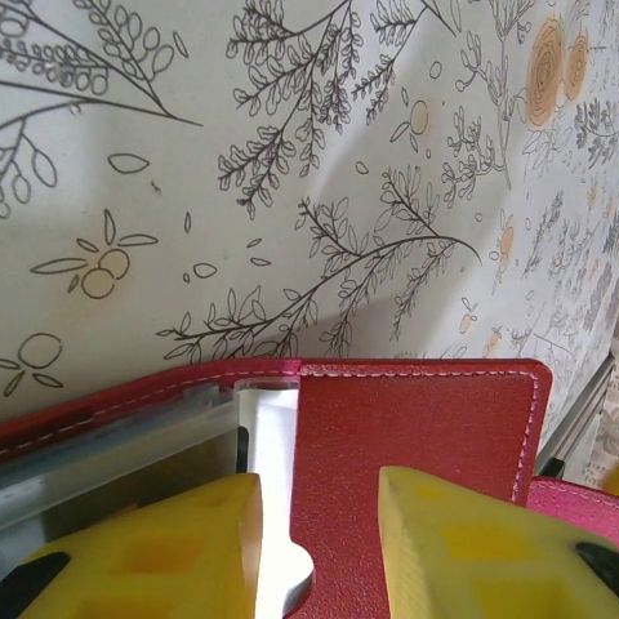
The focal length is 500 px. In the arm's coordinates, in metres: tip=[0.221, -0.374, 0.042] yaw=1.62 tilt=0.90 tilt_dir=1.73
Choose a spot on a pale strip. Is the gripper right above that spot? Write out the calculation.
Pale strip: at (268, 440)
Going straight down, the gripper lands at: (283, 474)
Gap right in the image ≈ -0.001 m
Gap up in the image ≈ 0.006 m
Image right, in the arm's axes = (cos(yaw), sin(yaw)) = (cos(1.62), sin(1.62)) = (-0.049, 0.999)
Image up, in the arm's axes = (-sin(yaw), cos(yaw)) = (-0.999, -0.049)
Move = gap right · image right + gap up · image up = -0.001 · (-0.049, 0.999) + 0.006 · (-0.999, -0.049) = (-0.006, -0.001) m
Goal = tip + move = (0.221, -0.374) + (-0.006, -0.001) = (0.215, -0.375) m
Distance to move = √((-0.006)² + (-0.001)²) = 0.006 m
Lined up (within 0.02 m)? 0.006 < 0.02, so yes
